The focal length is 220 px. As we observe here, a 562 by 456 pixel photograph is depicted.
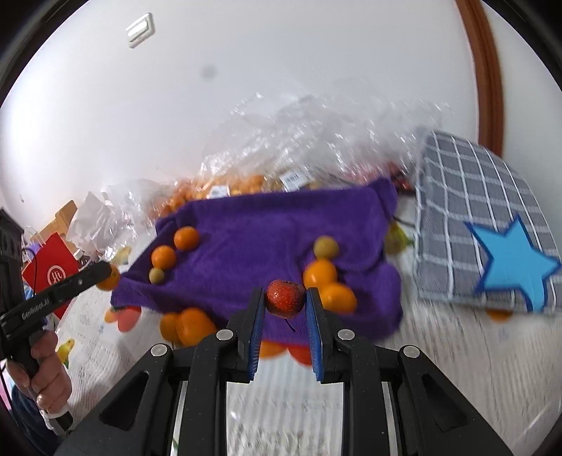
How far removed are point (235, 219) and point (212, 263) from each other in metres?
0.10

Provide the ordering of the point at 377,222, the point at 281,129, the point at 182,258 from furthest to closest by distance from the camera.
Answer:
the point at 281,129
the point at 182,258
the point at 377,222

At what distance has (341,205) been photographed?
29.8 cm

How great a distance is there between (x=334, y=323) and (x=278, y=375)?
104 millimetres

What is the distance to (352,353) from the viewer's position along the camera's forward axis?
6.8 cm

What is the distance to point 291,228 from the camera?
302 mm

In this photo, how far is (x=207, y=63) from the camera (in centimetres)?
34.4

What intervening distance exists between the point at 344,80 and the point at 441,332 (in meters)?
0.46

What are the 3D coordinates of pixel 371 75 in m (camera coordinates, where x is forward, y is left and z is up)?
(0.330, -0.181, 0.340)

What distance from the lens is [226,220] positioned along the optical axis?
362 mm

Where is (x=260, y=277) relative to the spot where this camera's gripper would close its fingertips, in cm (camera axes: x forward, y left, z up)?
(11.5, 2.9, -0.9)

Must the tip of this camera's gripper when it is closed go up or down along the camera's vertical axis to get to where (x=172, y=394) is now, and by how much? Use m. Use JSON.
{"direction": "down", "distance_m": 0.018}

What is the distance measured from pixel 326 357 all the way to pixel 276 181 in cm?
33.6

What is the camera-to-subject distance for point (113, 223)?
366 mm

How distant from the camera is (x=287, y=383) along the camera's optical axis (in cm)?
14.8

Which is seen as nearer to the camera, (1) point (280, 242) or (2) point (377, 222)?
(2) point (377, 222)

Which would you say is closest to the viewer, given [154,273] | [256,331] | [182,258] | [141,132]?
[256,331]

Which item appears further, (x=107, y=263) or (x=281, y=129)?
(x=281, y=129)

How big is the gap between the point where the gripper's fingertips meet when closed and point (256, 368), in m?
0.06

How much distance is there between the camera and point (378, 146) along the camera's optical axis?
11.23 inches

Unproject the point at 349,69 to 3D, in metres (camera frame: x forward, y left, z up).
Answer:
(0.331, -0.132, 0.348)

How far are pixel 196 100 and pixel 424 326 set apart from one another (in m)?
0.58

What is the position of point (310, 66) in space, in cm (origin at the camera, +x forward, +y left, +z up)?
(33.9, -5.2, 35.6)

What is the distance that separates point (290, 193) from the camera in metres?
0.33

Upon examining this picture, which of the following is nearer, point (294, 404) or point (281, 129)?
point (294, 404)

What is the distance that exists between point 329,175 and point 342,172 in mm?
23

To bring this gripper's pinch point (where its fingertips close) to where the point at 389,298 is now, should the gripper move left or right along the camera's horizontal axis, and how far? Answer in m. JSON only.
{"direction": "right", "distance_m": 0.080}
